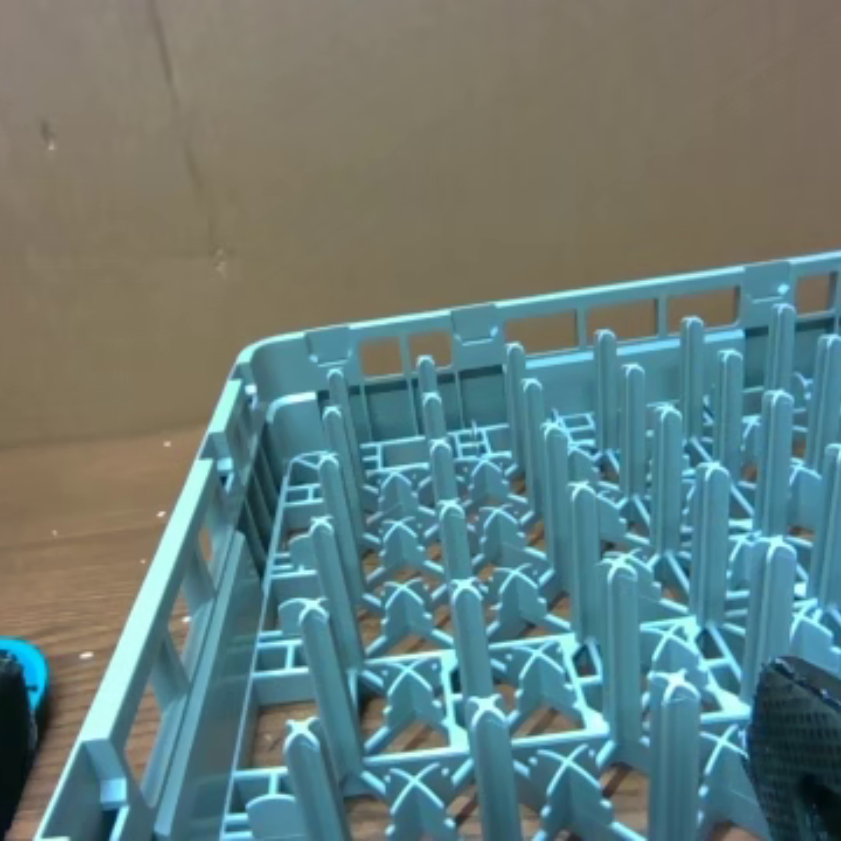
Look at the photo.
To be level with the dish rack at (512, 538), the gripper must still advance 27.0 cm.
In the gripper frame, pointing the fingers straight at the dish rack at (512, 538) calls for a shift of 6.4 cm right and 15.5 cm down.
